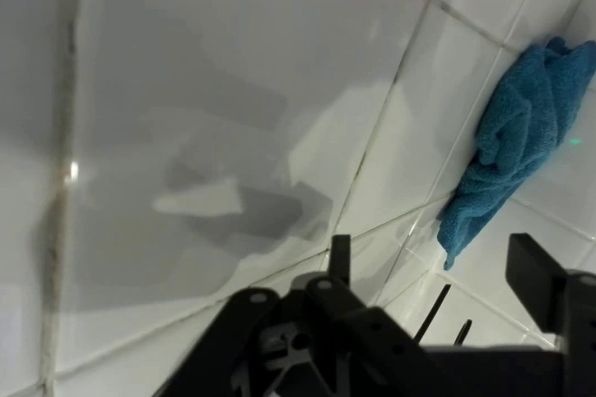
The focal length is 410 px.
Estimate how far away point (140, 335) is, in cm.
11.3
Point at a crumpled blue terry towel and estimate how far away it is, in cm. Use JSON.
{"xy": [518, 128], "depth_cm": 27.2}
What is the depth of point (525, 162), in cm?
29.8
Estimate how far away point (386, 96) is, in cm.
15.6
